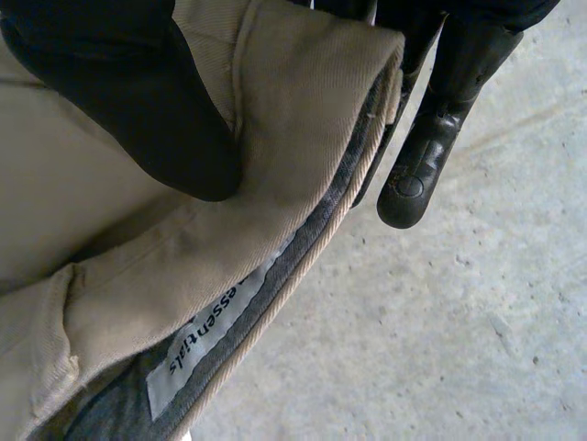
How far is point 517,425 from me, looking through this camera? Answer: 56.6 cm
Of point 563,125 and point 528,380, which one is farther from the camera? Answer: point 563,125
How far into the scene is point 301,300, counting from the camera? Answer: 67.2 cm
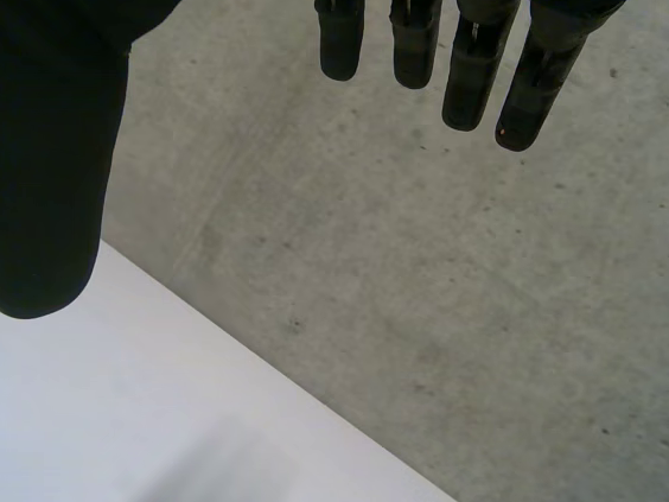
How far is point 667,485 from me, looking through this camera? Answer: 63.3 cm
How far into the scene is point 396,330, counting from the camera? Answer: 67.9 cm
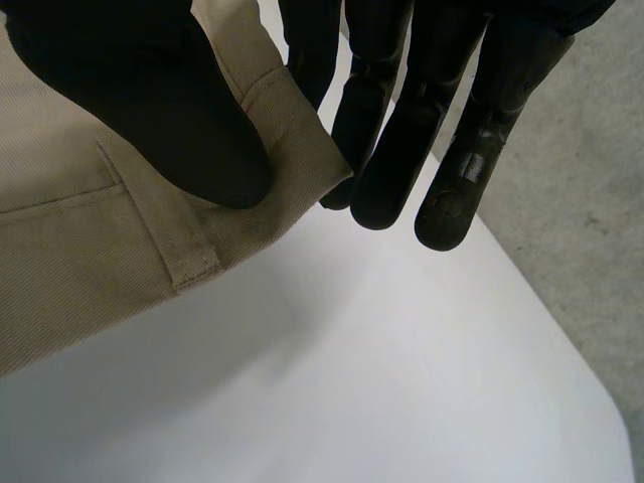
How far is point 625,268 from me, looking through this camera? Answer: 47.8 cm
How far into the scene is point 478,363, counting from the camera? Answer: 33.1 cm
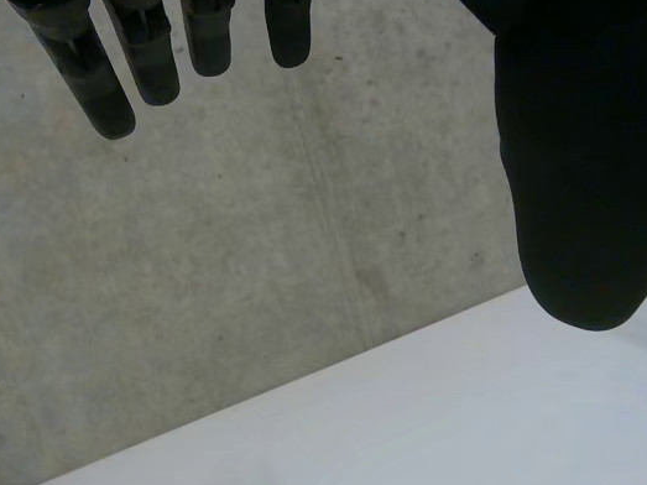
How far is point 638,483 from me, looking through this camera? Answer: 37.6 cm
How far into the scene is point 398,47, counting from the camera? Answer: 71.5 cm
